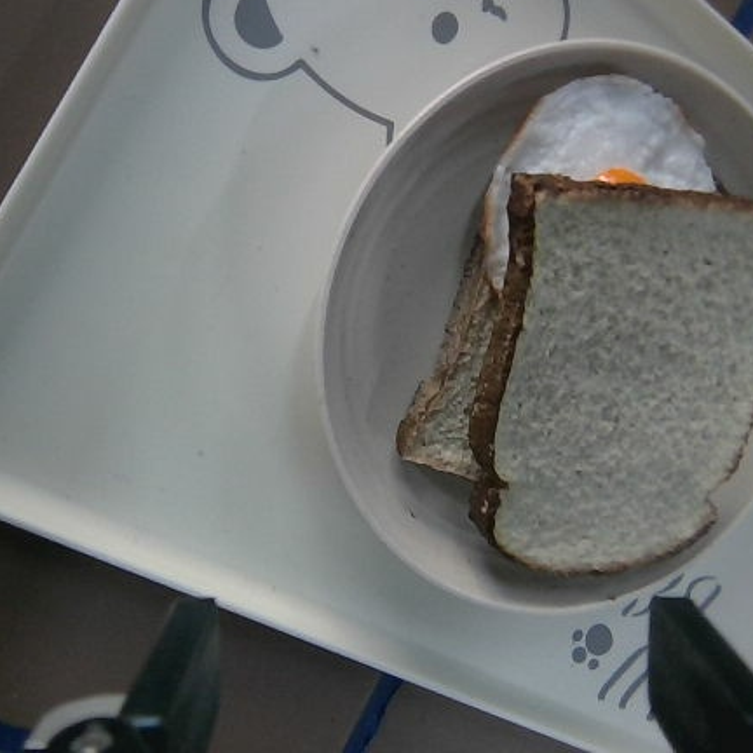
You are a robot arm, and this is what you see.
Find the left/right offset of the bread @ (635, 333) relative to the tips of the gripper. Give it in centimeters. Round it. 7 cm right
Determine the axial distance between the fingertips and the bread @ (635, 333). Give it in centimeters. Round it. 10 cm
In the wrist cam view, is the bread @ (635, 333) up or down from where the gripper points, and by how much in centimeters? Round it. 5 cm up
